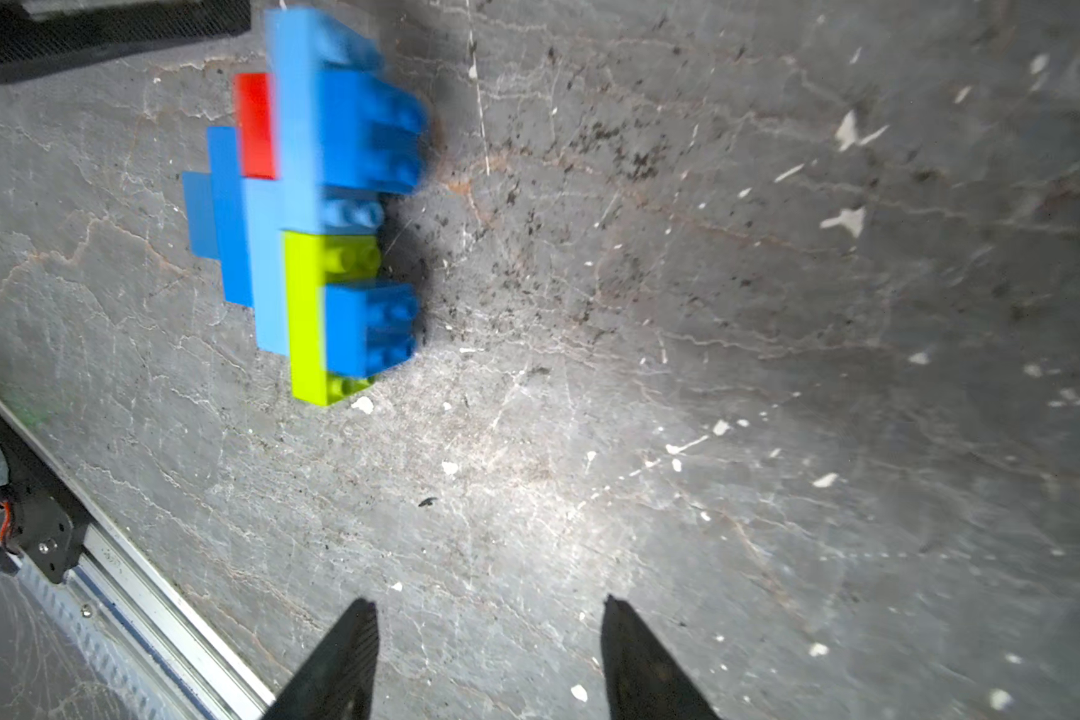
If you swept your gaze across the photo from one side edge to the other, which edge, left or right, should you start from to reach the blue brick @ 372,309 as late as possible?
Right.
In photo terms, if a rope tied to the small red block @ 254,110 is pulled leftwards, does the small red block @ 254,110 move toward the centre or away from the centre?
Away from the centre.
